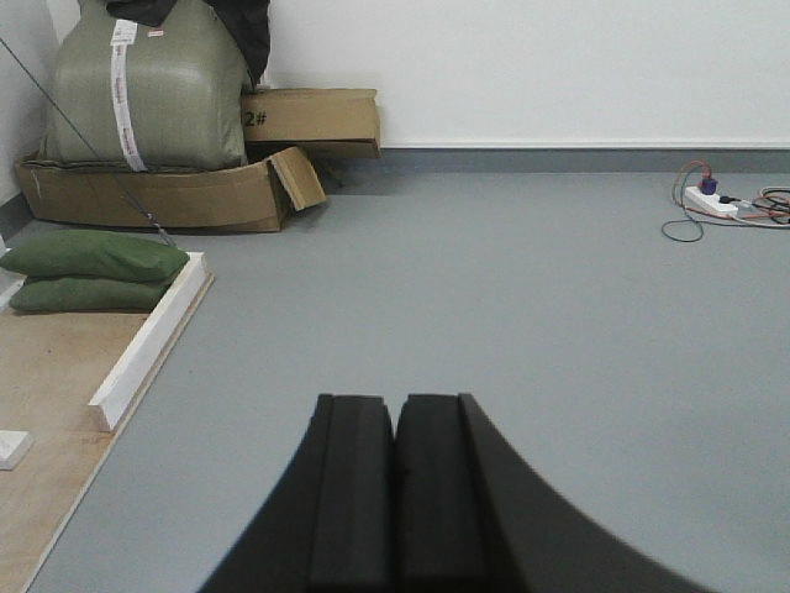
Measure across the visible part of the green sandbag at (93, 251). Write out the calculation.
Physical span ~ 12.8 cm
Edges: (93, 274), (95, 229)
Span in pixels = sqrt((95 - 93)**2 + (274 - 229)**2) = 45 px
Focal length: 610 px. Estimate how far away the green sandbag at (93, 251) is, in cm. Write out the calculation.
Depth = focal length * physical span / span in pixels = 610 * 12.8 / 45 = 173.5 cm
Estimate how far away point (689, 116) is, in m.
2.397
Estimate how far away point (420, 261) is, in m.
1.960
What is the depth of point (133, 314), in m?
1.709
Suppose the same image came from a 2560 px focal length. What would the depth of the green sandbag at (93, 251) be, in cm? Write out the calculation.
Depth = focal length * physical span / span in pixels = 2560 * 12.8 / 45 = 728.2 cm
